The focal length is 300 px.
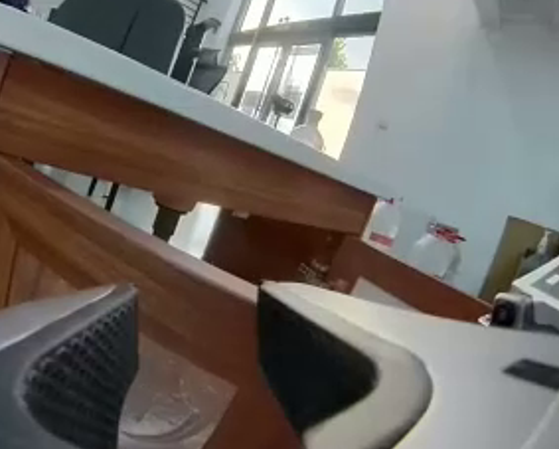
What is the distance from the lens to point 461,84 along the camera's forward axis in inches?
99.62

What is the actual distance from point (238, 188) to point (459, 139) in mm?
2867

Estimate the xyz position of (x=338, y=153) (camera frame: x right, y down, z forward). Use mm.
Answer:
(733, -828, 3636)

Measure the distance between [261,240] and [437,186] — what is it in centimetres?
245.6

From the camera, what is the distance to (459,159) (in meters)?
2.57

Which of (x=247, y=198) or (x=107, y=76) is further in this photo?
(x=247, y=198)

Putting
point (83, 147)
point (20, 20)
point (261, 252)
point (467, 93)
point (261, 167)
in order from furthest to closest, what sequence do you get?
1. point (467, 93)
2. point (261, 252)
3. point (261, 167)
4. point (83, 147)
5. point (20, 20)

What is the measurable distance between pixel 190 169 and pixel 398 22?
3.66 meters

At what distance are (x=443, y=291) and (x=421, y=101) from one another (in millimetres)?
2866

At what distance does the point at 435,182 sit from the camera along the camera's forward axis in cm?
268.9

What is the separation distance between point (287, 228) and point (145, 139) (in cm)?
47.7

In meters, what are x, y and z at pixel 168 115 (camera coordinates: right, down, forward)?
(-0.091, -0.089, 0.226)

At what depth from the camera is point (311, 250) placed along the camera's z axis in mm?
633

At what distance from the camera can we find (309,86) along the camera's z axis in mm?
3939

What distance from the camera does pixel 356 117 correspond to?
3182mm

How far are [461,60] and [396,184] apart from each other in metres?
1.34

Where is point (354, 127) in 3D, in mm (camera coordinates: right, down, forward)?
(842, -1003, 3194)

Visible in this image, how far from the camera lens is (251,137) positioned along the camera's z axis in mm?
284

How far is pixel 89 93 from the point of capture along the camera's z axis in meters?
0.17

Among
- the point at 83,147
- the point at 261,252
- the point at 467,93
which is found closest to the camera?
the point at 83,147

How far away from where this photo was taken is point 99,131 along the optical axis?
193mm

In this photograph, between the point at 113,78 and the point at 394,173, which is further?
the point at 394,173

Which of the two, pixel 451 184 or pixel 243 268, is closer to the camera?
pixel 243 268
